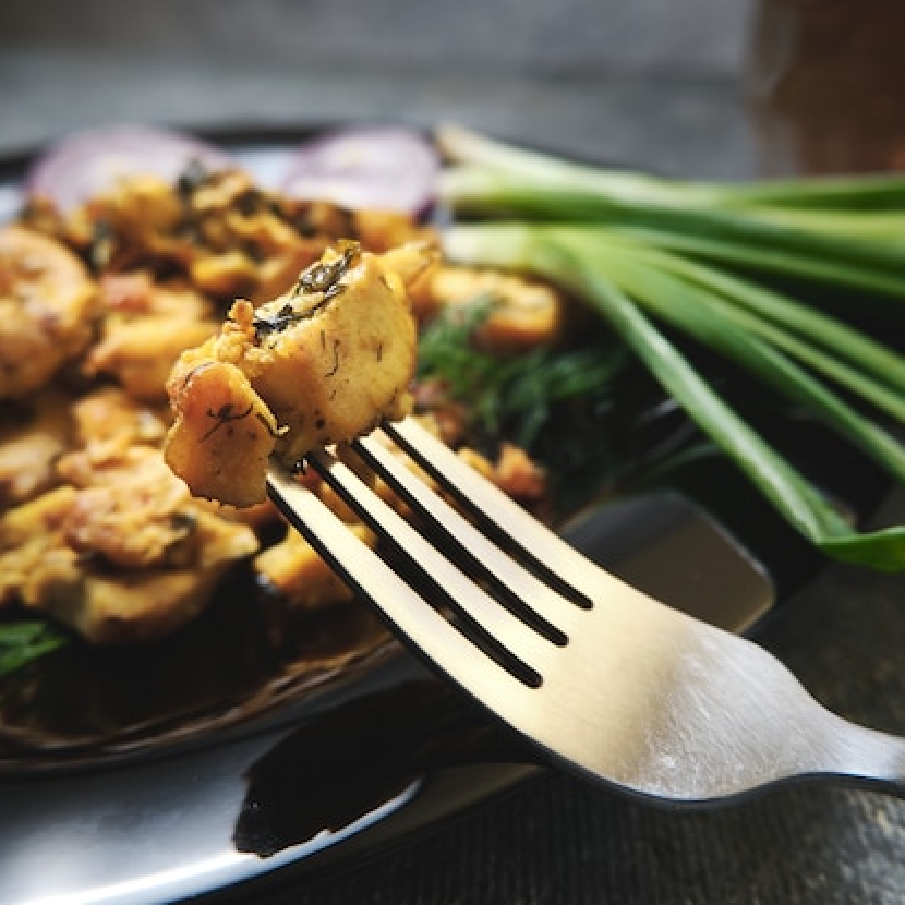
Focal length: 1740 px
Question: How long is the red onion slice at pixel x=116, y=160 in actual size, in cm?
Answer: ~4.8 centimetres.

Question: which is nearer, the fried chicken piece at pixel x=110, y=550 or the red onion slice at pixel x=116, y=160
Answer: The fried chicken piece.

